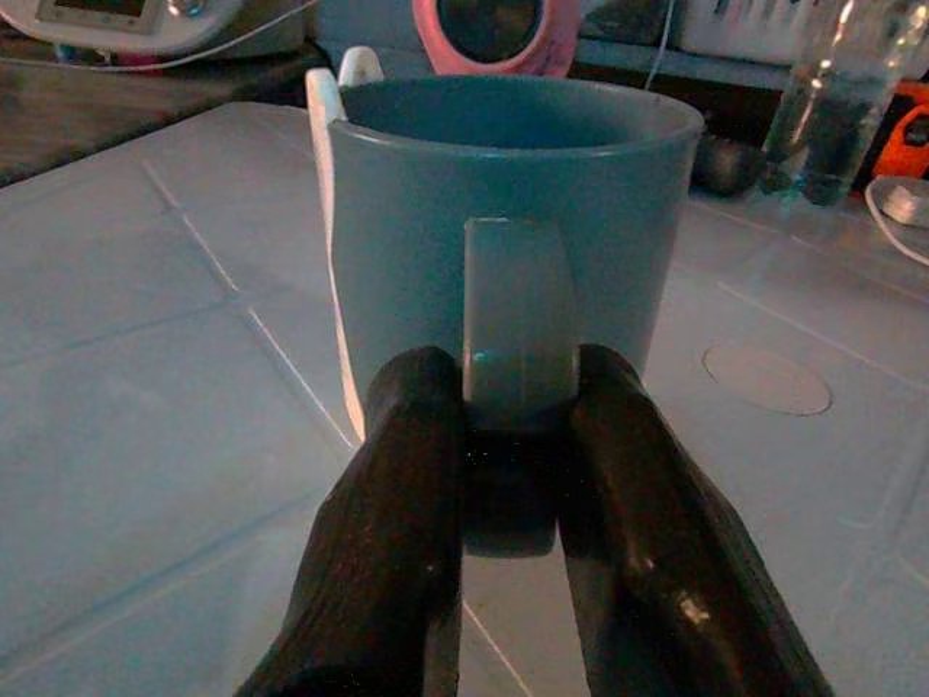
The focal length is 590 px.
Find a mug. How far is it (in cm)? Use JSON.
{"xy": [501, 209], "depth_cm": 9.0}
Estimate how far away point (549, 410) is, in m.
0.075
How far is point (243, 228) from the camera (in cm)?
28.1
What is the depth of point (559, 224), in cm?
9.1
